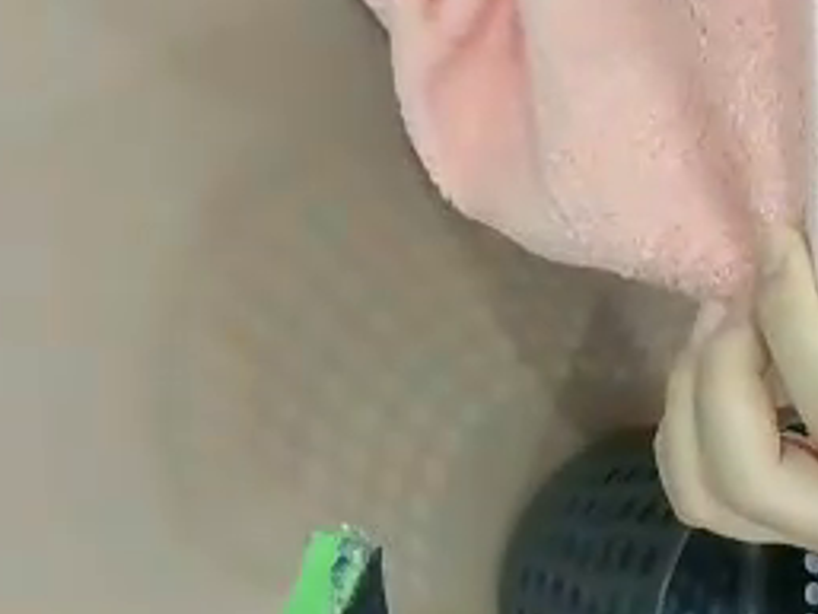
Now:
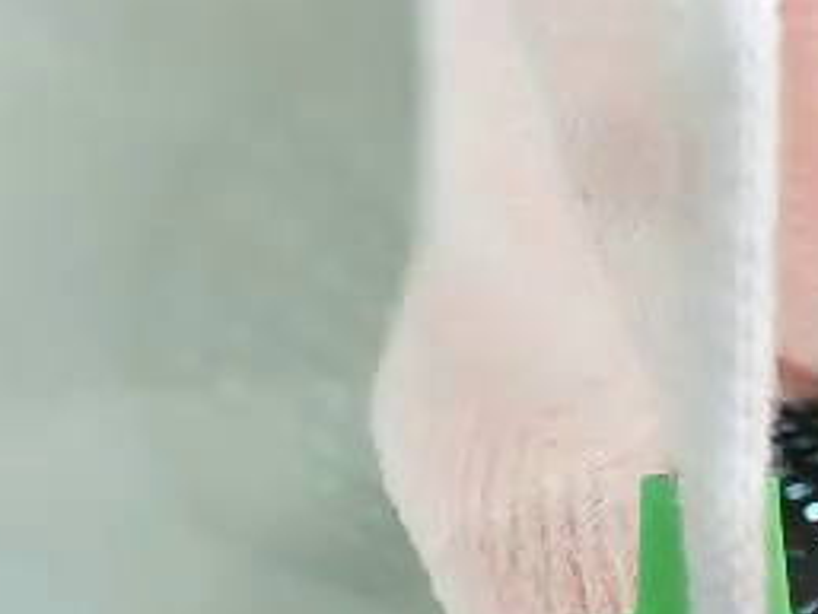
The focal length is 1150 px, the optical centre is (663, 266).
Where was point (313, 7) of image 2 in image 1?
[318, 105]
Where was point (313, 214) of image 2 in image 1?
[312, 267]
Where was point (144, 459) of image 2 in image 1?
[160, 475]
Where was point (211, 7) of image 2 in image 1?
[243, 97]
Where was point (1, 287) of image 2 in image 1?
[50, 309]
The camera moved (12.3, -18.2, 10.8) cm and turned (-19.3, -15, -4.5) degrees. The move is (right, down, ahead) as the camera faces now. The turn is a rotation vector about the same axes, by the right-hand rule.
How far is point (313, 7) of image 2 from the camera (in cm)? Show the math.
Same point in image 1: (318, 105)
Lens distortion: too large to triangulate
Depth ~ 43.6 cm
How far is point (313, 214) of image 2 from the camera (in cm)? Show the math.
Same point in image 1: (312, 267)
Lens distortion: too large to triangulate
Depth ~ 45.9 cm
